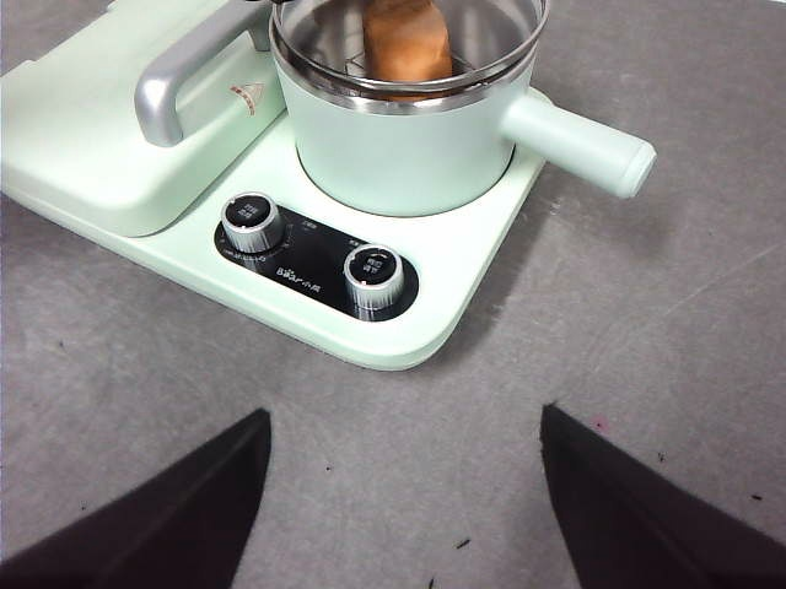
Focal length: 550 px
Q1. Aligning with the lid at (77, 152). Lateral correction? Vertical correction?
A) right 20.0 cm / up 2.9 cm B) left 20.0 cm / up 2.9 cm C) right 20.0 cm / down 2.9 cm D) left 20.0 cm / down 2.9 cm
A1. B) left 20.0 cm / up 2.9 cm

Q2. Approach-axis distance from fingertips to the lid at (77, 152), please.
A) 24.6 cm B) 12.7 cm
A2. A) 24.6 cm

